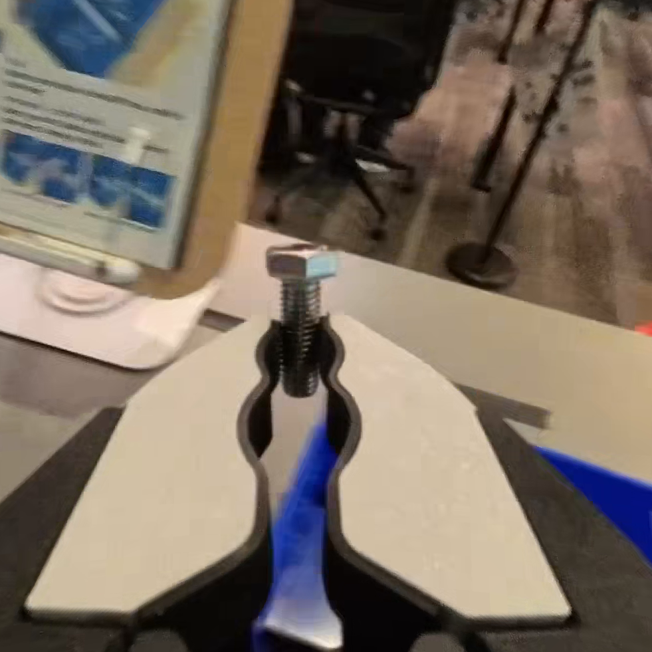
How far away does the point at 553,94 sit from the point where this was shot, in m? 1.55m
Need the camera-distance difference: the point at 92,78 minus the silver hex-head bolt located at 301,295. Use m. 0.23m
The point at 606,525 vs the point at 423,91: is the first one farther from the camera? nope
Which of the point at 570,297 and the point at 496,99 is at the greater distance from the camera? the point at 496,99
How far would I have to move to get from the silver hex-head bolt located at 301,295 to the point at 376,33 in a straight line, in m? 1.77m
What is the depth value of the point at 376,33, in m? 1.66m
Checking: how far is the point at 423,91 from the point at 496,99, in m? 1.65m
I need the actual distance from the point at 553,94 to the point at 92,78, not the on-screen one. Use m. 1.51m
